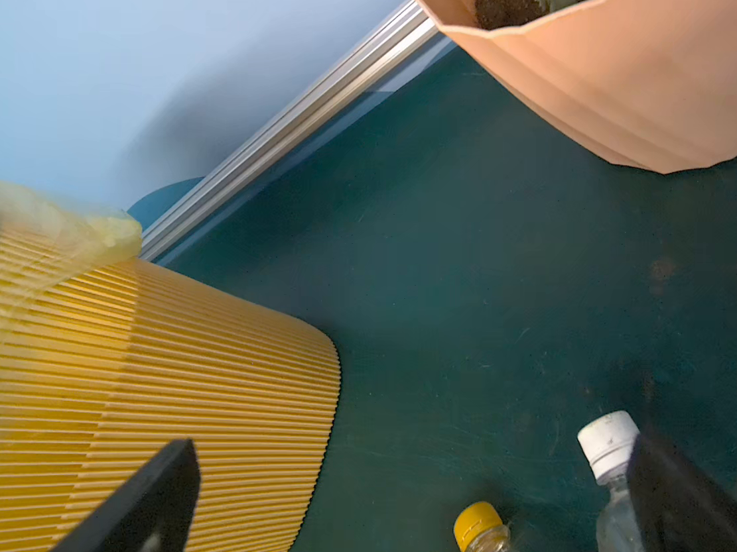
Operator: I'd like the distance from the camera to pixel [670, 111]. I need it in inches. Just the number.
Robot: 7.7
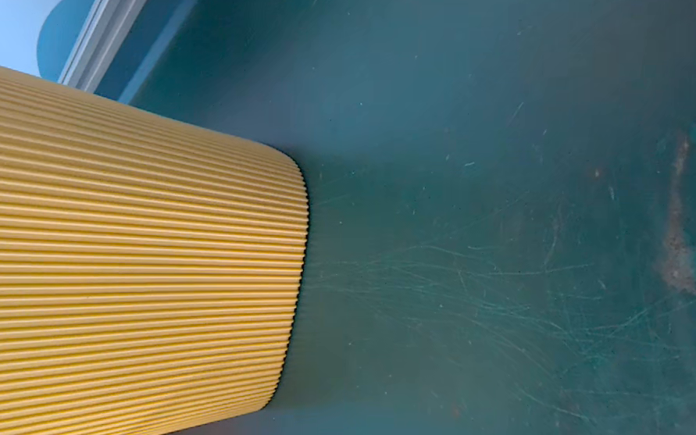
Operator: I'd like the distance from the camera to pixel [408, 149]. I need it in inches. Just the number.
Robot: 12.5
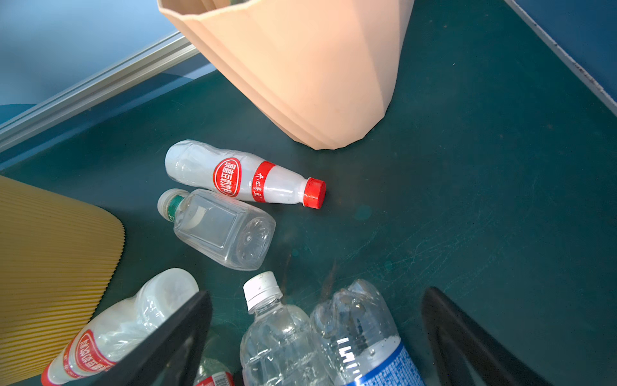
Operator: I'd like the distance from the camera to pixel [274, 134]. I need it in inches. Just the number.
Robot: 12.4
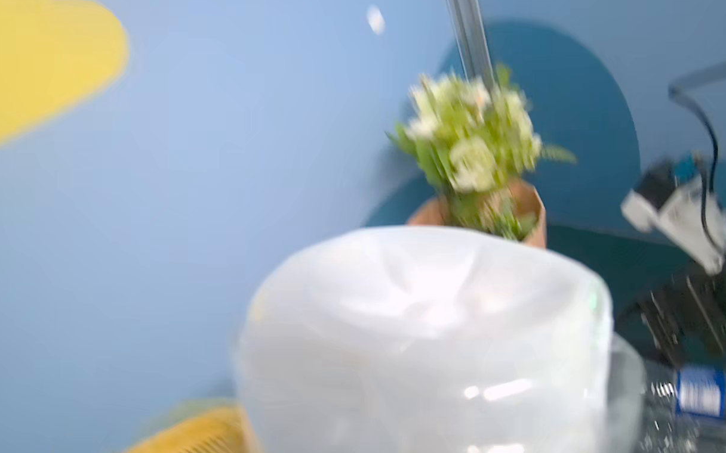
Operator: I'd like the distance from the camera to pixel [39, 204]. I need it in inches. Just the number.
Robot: 16.0
